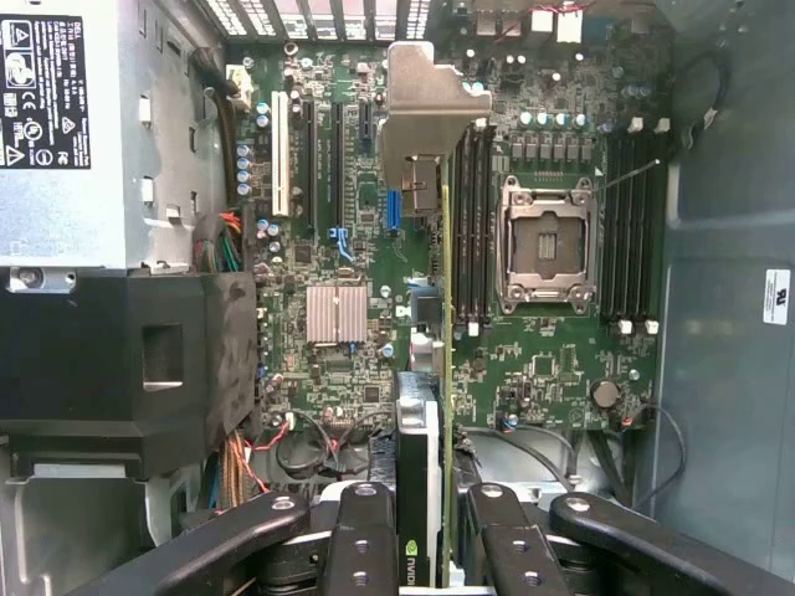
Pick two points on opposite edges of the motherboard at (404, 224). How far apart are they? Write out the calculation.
Actual size ≈ 31.1 cm
Endpoints: (242, 224), (661, 224)
Size in the image = 661 - 242 = 419 px
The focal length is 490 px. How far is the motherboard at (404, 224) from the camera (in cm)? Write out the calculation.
Depth = focal length × actual size / size in the image = 490 × 31.1 / 419 = 36.4 cm
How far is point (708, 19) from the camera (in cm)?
29.3
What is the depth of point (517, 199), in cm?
35.9
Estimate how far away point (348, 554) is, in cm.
8.0
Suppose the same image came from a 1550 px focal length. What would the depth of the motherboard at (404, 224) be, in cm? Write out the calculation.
Depth = focal length × actual size / size in the image = 1550 × 31.1 / 419 = 115.0 cm
